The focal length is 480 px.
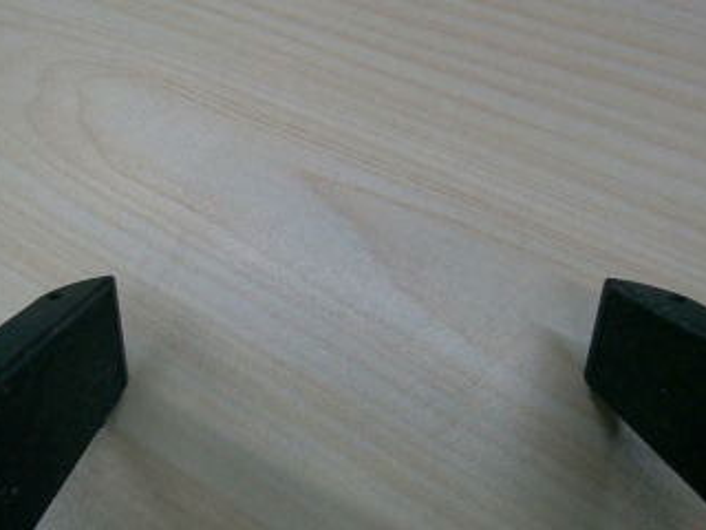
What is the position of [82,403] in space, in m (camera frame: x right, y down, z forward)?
(-0.041, 0.021, 0.069)

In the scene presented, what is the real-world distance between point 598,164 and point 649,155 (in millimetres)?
14

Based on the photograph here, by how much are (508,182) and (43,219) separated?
115 mm

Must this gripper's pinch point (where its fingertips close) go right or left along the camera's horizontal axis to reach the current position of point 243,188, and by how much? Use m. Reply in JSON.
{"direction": "left", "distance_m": 0.026}

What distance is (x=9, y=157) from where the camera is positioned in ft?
0.380

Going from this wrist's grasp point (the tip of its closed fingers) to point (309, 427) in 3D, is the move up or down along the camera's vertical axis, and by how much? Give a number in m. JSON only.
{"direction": "down", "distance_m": 0.025}

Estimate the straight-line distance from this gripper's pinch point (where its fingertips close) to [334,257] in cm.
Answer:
0.9

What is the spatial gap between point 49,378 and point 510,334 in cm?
8.6

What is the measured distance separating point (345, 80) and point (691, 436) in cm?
11.1

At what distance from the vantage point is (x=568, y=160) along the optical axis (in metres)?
0.128

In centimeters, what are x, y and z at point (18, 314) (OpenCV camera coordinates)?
(-4.8, 0.7, 6.4)

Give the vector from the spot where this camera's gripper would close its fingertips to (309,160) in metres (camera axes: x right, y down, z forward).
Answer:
(-0.010, -0.033, 0.010)

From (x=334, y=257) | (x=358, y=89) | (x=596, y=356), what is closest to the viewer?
(x=596, y=356)

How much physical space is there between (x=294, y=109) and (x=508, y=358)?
3.26 inches

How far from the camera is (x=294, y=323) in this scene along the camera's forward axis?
0.103 meters

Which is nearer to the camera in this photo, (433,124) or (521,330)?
(521,330)

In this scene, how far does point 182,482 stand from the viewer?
0.286 ft

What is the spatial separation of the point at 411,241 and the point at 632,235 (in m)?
0.053

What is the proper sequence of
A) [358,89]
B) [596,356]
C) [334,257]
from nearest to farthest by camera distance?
[596,356] → [334,257] → [358,89]

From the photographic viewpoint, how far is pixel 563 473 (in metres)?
0.094

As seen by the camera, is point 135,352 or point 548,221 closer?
point 135,352

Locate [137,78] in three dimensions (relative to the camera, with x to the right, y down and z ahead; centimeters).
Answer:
(-6.1, -5.3, 13.0)

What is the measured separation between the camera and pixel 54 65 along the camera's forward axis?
0.428 feet

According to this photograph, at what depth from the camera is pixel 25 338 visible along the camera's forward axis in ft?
0.191

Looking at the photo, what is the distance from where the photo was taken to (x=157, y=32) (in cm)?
13.9

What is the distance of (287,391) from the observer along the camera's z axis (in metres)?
0.096
